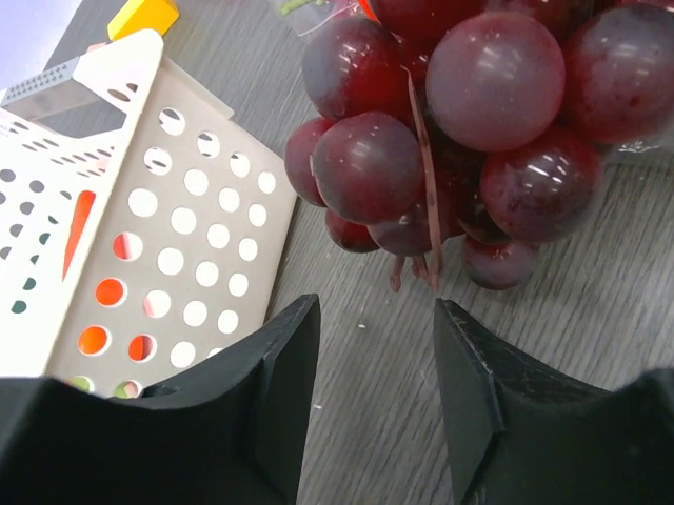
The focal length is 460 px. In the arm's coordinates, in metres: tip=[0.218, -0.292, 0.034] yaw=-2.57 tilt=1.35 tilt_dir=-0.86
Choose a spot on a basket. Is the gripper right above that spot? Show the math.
Basket: pixel (159, 295)
Going straight down, the gripper lands at: (403, 323)
Error right in the image ≈ -0.059 m
Error up in the image ≈ 0.005 m
Image right, in the arm's axes = (cos(yaw), sin(yaw)) = (cos(-2.57), sin(-2.57)) = (-0.841, -0.541)
Image up, in the arm's axes = (-sin(yaw), cos(yaw)) = (0.541, -0.841)
Move = error right × image right + error up × image up = -0.059 × (-0.841, -0.541) + 0.005 × (0.541, -0.841) = (0.052, 0.028) m
New position = tip + move = (0.218, -0.292) + (0.052, 0.028) = (0.270, -0.264) m
Length of the move = √(0.052² + 0.028²) = 0.059 m
Lined up (within 0.02 m)? 0.059 ≥ 0.02, so no
